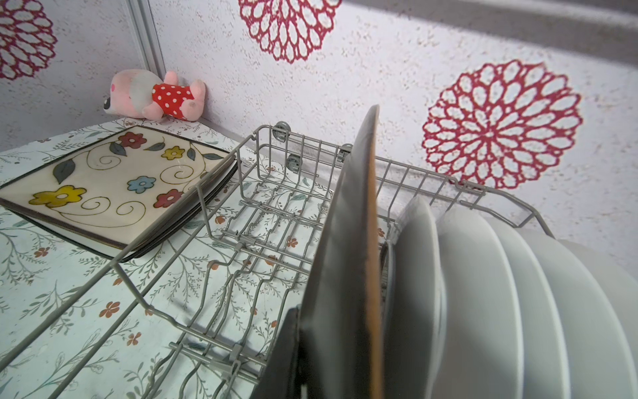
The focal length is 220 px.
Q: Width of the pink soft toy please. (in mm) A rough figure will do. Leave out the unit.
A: 102
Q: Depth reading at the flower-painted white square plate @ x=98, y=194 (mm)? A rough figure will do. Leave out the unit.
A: 303
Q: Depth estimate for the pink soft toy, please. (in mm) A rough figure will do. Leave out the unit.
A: 486
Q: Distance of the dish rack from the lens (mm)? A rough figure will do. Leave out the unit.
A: 437
